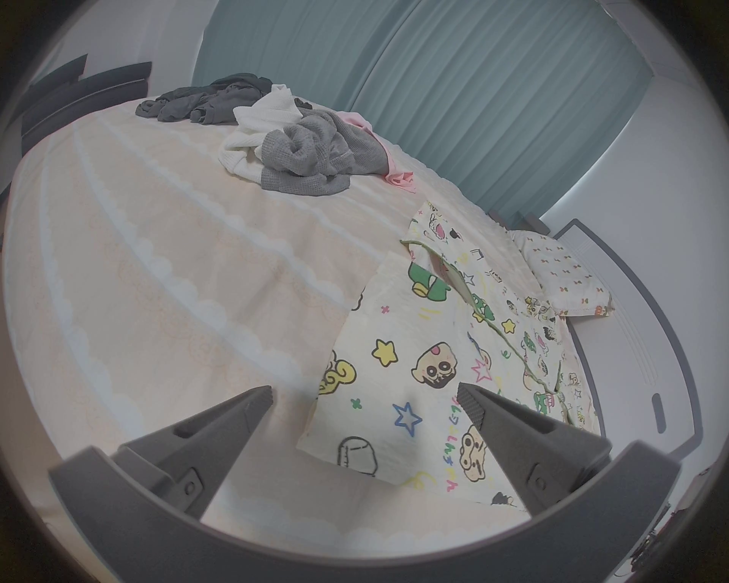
Input: What's the distance from my viewpoint to the spot at column 543, row 296, in inches?
Output: 25.3 inches
Input: From where the camera sits, does the spot at column 474, row 326 lie nearer than the spot at column 472, row 218? Write 1 for yes and 0 for no.
Output: 1
Input: How much distance lies between the spot at column 472, row 218 and the spot at column 222, row 296, point to point, in inches?
Output: 33.3 inches
